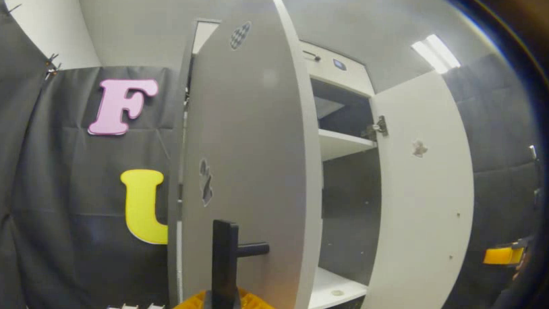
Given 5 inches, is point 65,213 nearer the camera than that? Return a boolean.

false

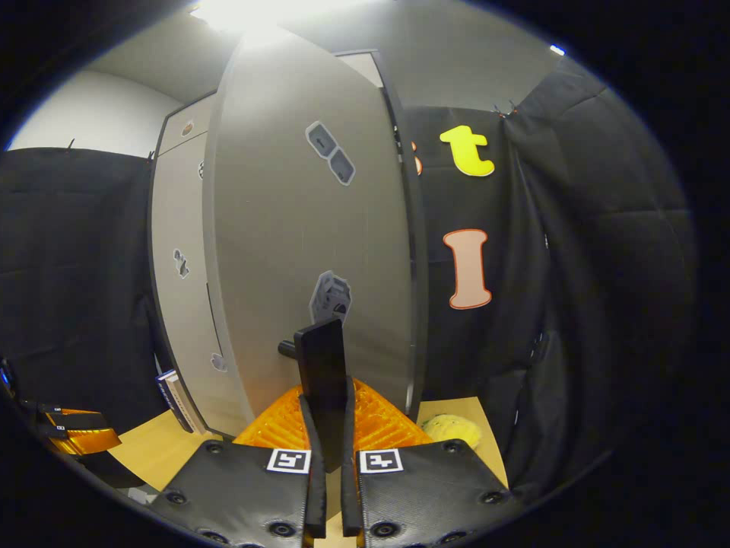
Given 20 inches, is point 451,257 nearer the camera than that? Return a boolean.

false

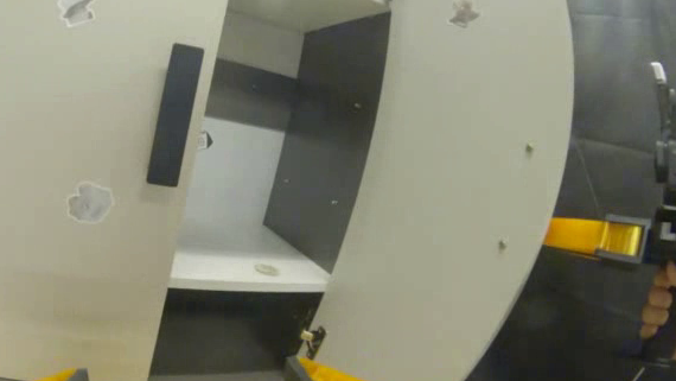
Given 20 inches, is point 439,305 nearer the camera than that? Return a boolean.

true

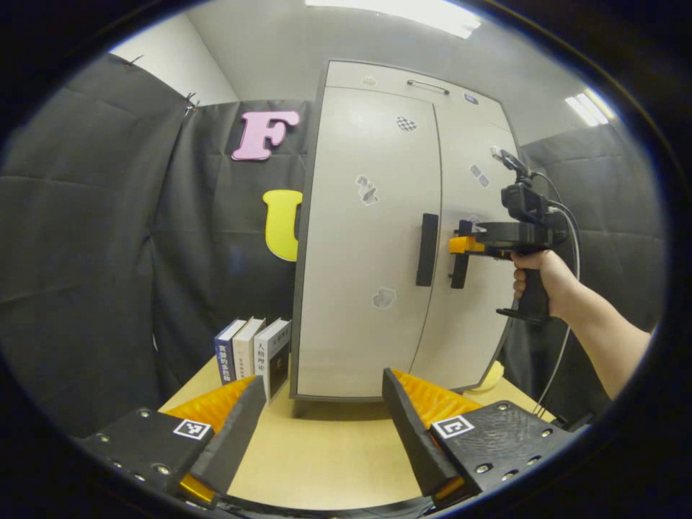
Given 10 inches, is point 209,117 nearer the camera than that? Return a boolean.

false

